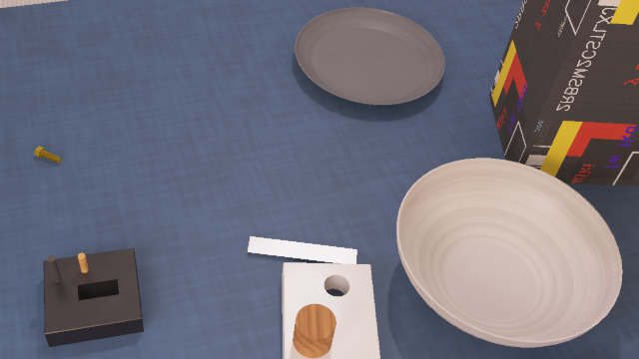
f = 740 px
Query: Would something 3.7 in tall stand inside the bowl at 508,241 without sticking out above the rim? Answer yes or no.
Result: No.
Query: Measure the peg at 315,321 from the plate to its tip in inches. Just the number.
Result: 1.0
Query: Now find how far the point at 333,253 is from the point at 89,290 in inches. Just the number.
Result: 6.9
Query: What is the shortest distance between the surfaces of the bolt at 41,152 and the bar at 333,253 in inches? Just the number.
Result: 6.6
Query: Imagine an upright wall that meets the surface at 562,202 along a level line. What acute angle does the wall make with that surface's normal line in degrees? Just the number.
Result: 63
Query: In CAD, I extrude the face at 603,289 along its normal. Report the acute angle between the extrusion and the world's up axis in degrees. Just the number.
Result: 59
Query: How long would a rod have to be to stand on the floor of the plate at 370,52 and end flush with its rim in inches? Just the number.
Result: 0.5
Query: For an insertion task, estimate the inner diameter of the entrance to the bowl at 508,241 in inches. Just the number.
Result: 6.1
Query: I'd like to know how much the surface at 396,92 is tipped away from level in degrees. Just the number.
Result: 1
